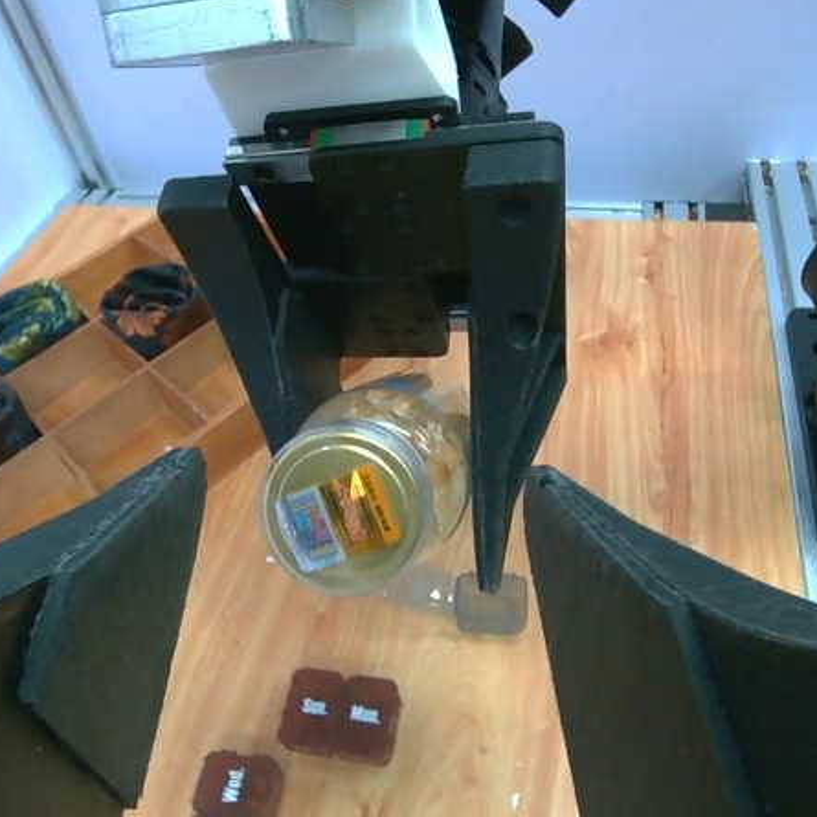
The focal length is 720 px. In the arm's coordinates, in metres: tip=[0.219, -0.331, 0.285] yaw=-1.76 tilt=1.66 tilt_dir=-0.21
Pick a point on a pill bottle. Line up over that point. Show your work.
Pill bottle: pixel (364, 494)
Where the gripper would land: (372, 508)
Error right in the image ≈ -0.003 m
Error up in the image ≈ 0.003 m
Image right, in the arm's axes = (cos(yaw), sin(yaw)) = (cos(-1.76), sin(-1.76)) = (-0.188, -0.982)
Image up, in the arm's axes = (-sin(yaw), cos(yaw)) = (0.982, -0.188)
Move = error right * image right + error up * image up = -0.003 * (-0.188, -0.982) + 0.003 * (0.982, -0.188) = (0.004, 0.002) m
Goal = tip + move = (0.219, -0.331) + (0.004, 0.002) = (0.223, -0.329) m
Length of the move = sqrt(0.004^2 + 0.002^2) = 0.004 m
Lined up before moving (within 0.02 m)? 0.004 < 0.02, so yes
